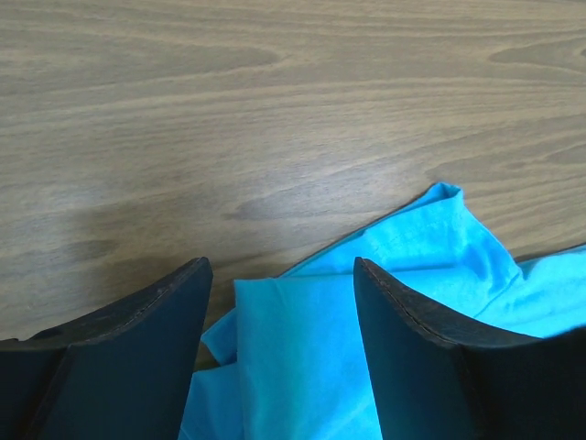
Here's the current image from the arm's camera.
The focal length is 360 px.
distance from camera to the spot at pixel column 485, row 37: 22.8 cm
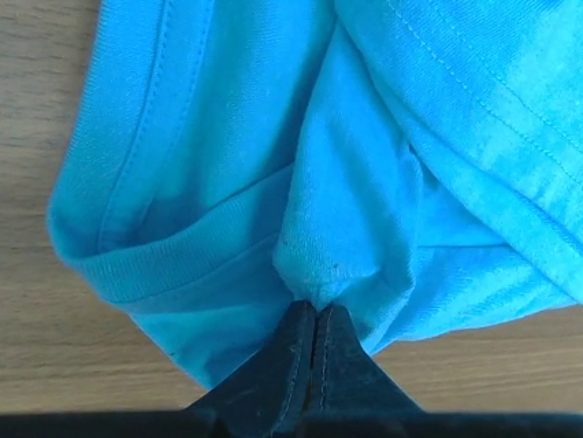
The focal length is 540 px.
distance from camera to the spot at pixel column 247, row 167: 13.9 cm
